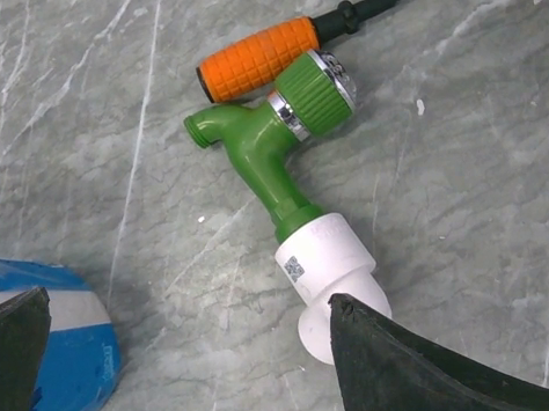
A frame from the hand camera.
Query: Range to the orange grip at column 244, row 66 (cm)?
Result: 26.1 cm
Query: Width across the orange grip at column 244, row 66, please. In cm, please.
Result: 2.5 cm
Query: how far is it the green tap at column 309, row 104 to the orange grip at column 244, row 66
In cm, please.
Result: 4.4 cm
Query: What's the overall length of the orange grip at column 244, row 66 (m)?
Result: 0.062 m
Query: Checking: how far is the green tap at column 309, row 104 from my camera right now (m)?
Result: 0.239 m
